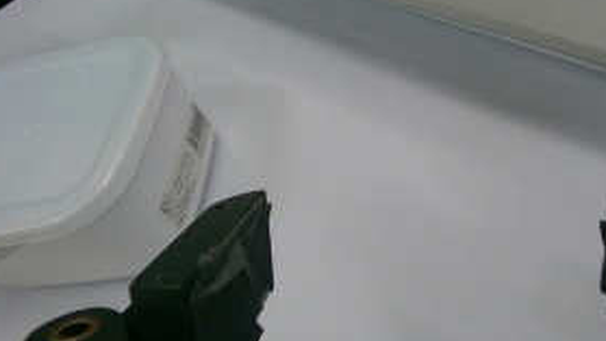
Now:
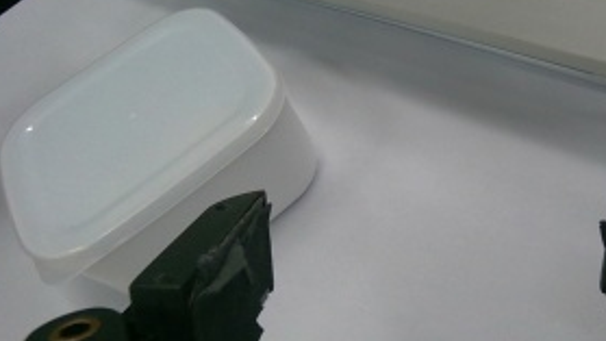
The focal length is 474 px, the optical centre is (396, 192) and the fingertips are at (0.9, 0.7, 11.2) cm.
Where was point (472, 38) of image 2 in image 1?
[507, 33]
